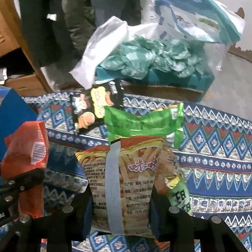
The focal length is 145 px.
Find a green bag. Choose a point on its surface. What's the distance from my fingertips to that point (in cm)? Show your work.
Where the fingertips would meet: pixel (122, 186), depth ≈ 12.9 cm
Green bag: pixel (143, 123), depth ≈ 20.7 cm
Ahead = object depth - fingertip depth = 20.7 - 12.9 = 7.8 cm
Right of the fingertips ≈ 3.2 cm
Down from the fingertips ≈ -6.9 cm
Total distance = √(ahead² + right² + down²) = √(7.8² + 3.2² + (-6.9)²) = 10.9 cm
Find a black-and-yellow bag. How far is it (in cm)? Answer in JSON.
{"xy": [94, 107], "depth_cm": 25.6}
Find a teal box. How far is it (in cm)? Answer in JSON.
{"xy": [174, 82], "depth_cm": 35.7}
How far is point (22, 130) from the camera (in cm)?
14.0
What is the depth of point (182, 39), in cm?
25.4
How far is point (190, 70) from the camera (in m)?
0.29
